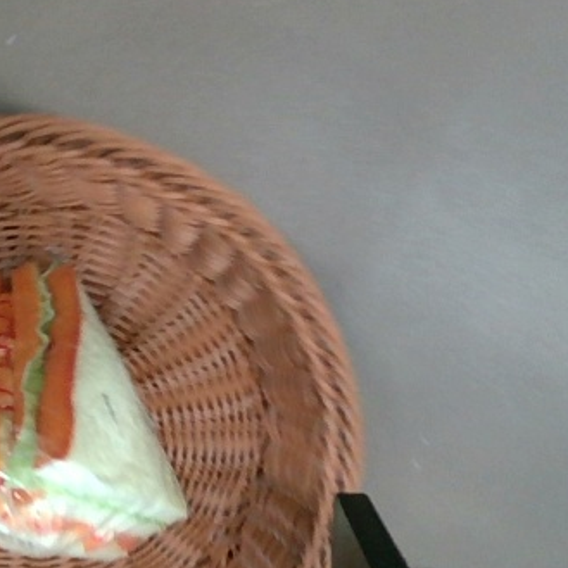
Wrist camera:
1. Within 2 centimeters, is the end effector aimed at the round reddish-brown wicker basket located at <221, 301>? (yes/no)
no
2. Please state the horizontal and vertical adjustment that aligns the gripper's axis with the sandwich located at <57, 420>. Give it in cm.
left 3.1 centimeters, up 0.1 centimeters
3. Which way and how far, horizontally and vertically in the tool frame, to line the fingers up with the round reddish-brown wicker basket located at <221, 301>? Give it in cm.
right 2.8 centimeters, up 2.1 centimeters
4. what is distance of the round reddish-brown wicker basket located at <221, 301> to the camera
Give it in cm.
approximately 31.8 centimeters
